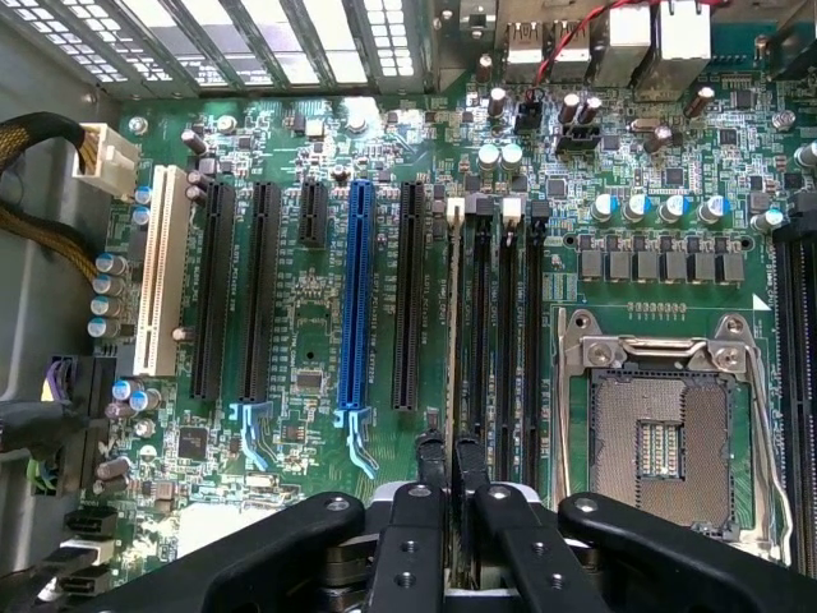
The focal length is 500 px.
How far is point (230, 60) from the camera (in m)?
0.20
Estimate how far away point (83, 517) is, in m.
0.20
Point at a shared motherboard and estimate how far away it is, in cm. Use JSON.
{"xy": [534, 271], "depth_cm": 19.5}
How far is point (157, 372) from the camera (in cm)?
19.5
